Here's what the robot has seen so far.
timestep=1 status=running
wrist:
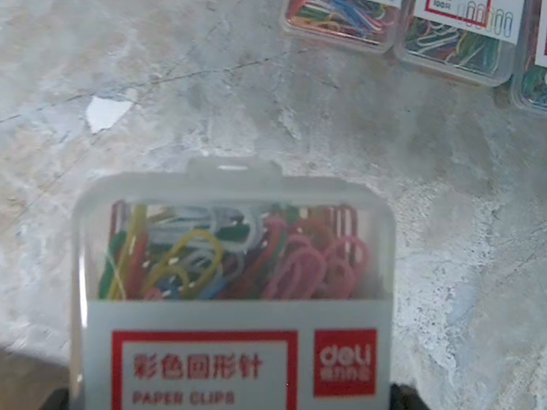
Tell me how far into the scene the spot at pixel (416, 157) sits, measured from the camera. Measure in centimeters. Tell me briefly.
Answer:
Around 25.9 cm.
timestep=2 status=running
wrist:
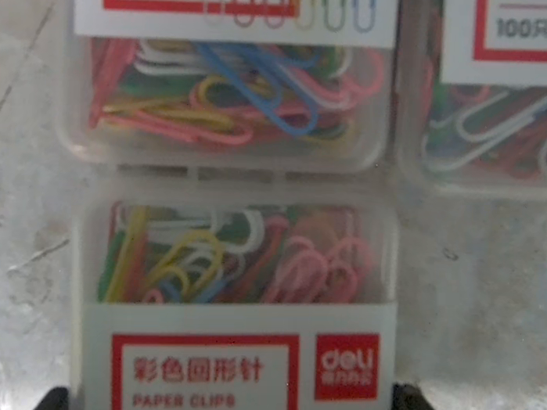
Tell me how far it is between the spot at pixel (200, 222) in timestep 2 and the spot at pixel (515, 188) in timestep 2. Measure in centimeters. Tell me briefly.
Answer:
Looks like 5.3 cm.
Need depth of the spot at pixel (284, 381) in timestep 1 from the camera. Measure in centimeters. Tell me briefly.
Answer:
Roughly 9.0 cm from the viewpoint.
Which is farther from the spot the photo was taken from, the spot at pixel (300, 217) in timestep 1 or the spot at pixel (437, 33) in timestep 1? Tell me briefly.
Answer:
The spot at pixel (437, 33) in timestep 1 is deeper.
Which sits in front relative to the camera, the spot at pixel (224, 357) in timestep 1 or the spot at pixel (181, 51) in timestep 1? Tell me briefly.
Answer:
The spot at pixel (224, 357) in timestep 1.
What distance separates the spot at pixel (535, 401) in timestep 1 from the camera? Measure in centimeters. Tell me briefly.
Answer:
Close to 26.7 cm.
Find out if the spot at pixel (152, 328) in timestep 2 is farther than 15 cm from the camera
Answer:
No
